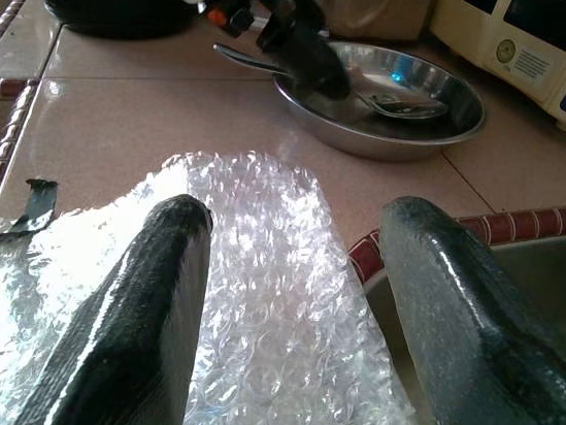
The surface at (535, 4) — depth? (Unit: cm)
33.4
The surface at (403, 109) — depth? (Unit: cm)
33.3
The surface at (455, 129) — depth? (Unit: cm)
32.1
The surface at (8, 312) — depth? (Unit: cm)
15.1
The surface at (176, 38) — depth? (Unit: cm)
43.1
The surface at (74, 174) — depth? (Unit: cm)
24.8
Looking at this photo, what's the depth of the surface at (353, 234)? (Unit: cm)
23.8
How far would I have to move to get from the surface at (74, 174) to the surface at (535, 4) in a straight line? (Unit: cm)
38.1
